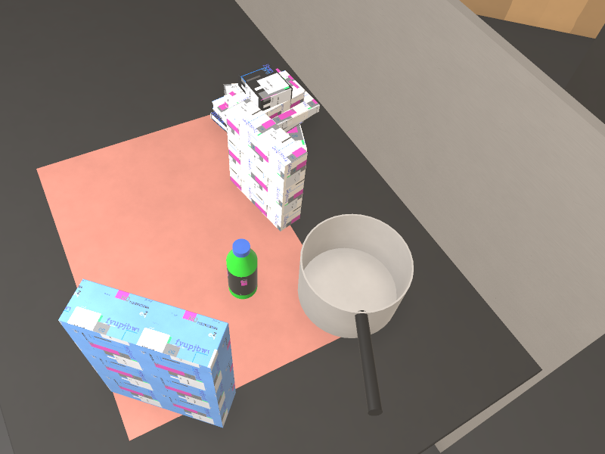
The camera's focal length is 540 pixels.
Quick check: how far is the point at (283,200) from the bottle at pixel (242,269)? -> Around 16.9 cm.
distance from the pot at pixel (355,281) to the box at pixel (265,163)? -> Around 28.6 cm.
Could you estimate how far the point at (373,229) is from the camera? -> Around 101.7 cm.
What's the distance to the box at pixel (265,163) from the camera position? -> Around 98.4 cm.
